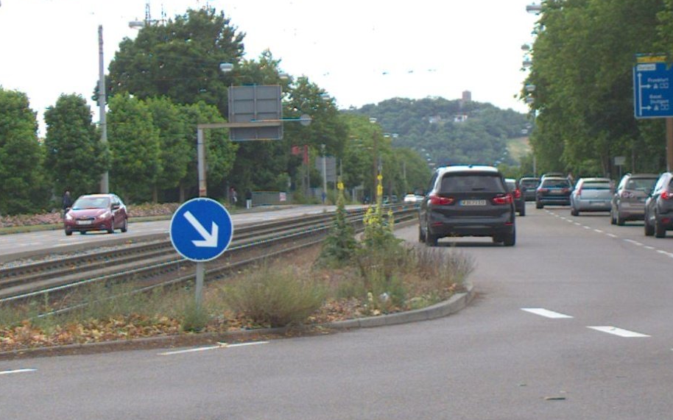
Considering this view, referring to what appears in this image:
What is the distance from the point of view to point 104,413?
53.3 feet

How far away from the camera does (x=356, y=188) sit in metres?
42.0

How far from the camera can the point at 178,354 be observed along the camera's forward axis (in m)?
21.0

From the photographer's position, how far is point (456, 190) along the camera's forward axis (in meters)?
49.8

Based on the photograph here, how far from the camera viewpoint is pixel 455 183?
49815mm

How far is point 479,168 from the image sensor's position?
49.9 meters

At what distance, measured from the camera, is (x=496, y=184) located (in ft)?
163

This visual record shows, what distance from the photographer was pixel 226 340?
2248 cm
